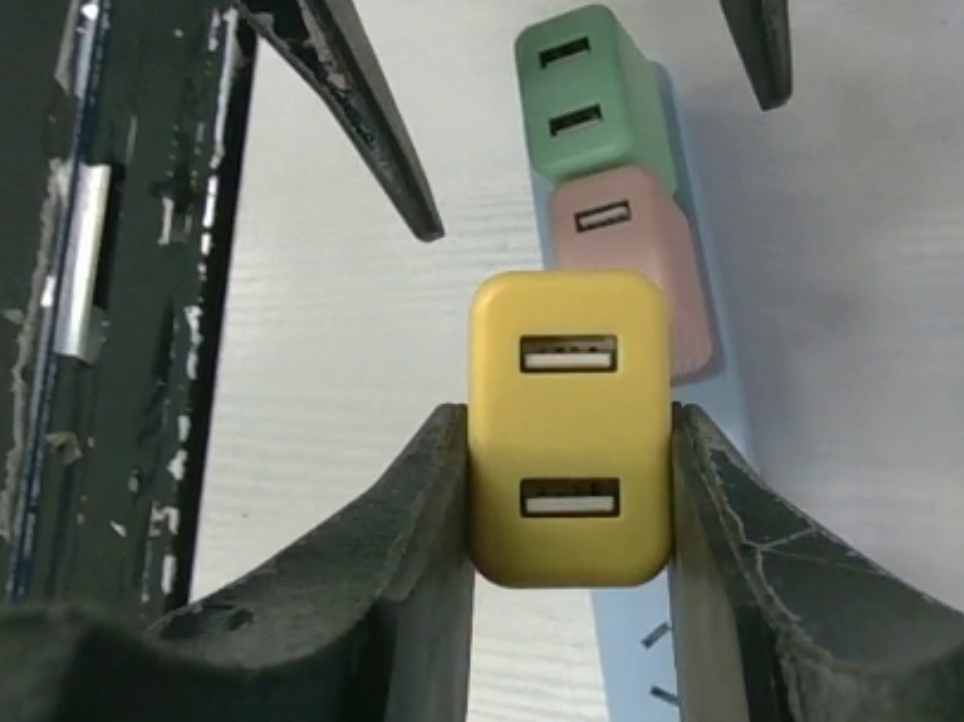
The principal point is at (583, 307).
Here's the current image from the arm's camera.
Q: Determine the 3D coordinates of the pale blue power strip in the camera frame, defined as x right, y down, z forward, and express them in m.
A: (0.012, 0.072, 0.244)
